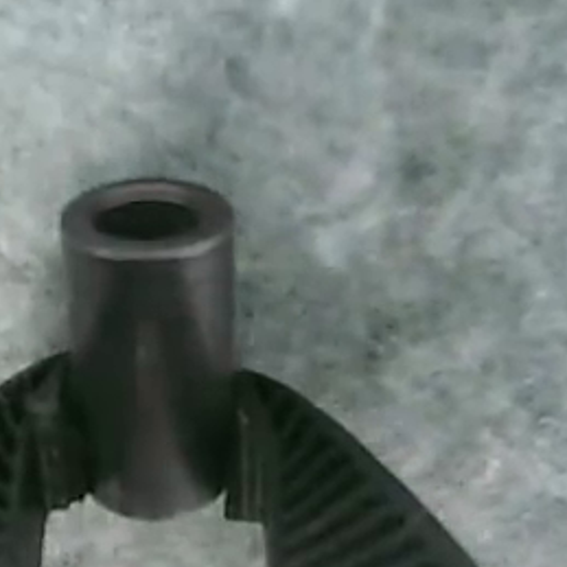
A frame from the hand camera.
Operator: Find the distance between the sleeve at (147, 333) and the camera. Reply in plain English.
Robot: The sleeve at (147, 333) appears at a camera distance of 104 mm.
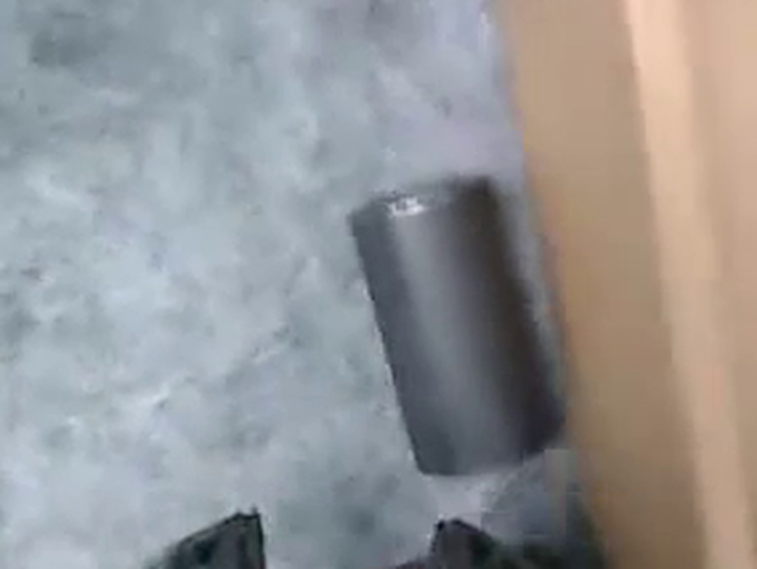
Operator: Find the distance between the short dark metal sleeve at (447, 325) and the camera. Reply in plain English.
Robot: The short dark metal sleeve at (447, 325) appears at a camera distance of 149 mm.
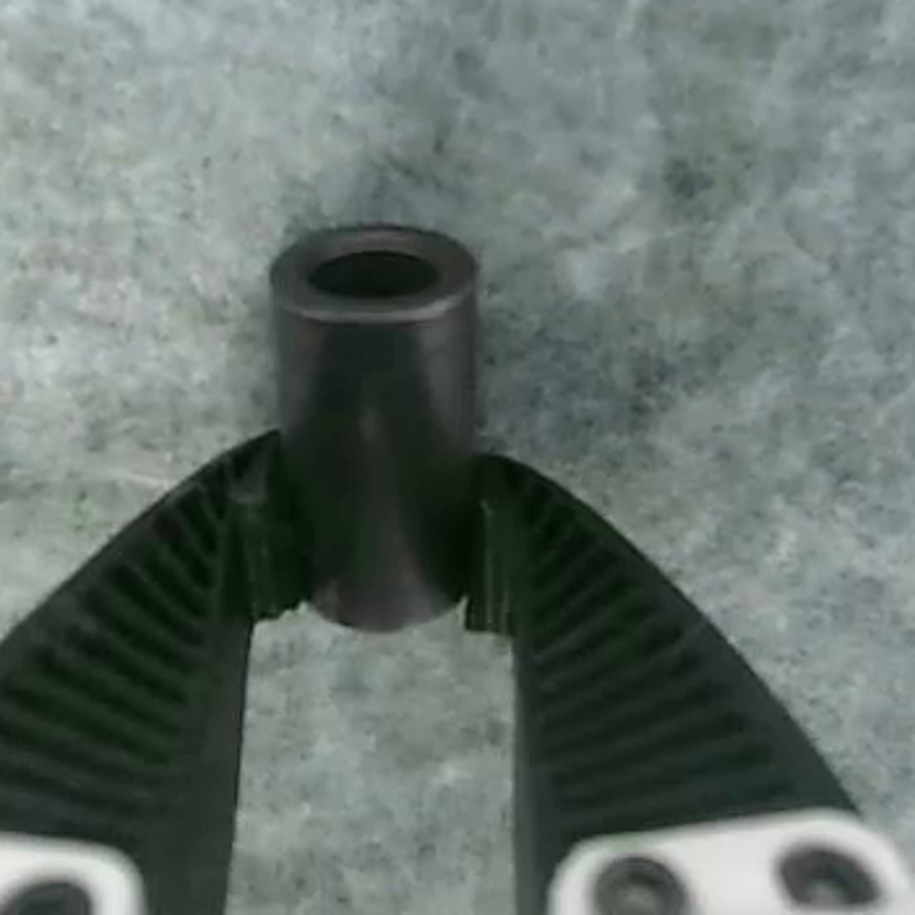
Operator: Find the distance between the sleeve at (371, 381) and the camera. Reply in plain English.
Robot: The sleeve at (371, 381) appears at a camera distance of 103 mm.
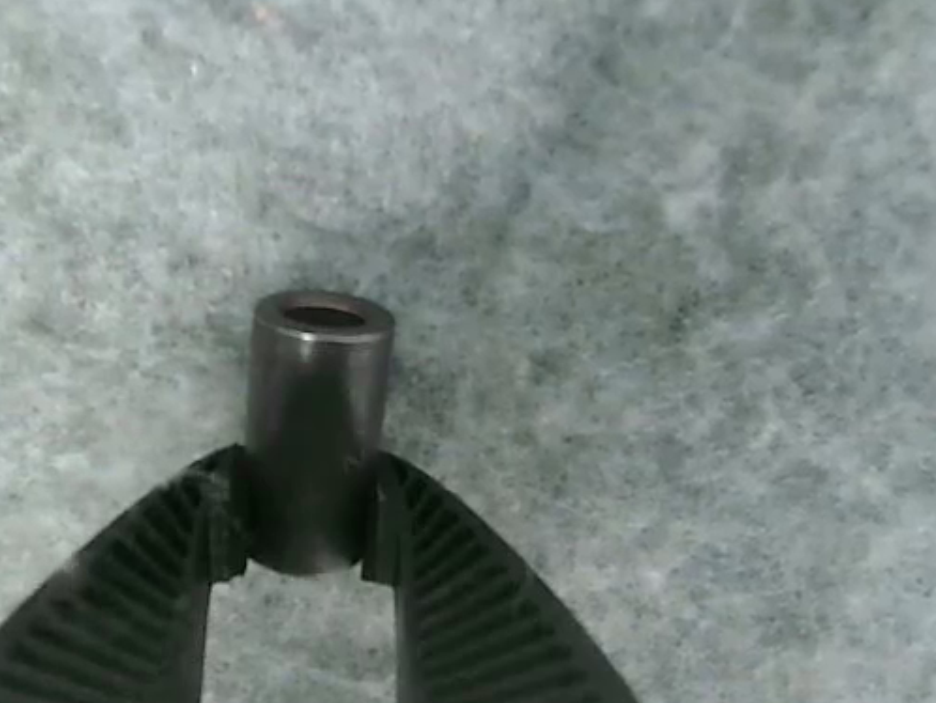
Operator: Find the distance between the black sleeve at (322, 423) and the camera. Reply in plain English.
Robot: The black sleeve at (322, 423) appears at a camera distance of 108 mm.
